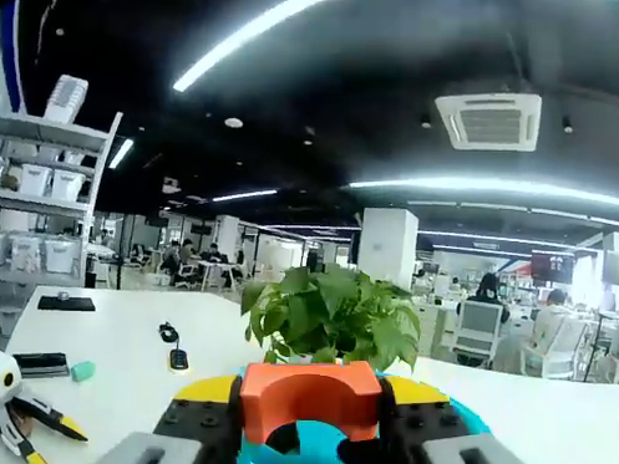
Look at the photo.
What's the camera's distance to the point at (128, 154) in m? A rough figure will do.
3.8 m

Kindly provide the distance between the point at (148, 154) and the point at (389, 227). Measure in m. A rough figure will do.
5.2 m

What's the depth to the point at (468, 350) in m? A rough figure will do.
2.0 m

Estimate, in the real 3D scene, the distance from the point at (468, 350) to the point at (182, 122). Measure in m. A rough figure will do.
4.3 m

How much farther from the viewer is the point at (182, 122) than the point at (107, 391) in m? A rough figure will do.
2.7 m

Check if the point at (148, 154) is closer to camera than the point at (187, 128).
nope

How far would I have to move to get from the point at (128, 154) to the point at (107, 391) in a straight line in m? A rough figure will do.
4.9 m

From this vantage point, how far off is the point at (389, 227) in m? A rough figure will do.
5.7 m

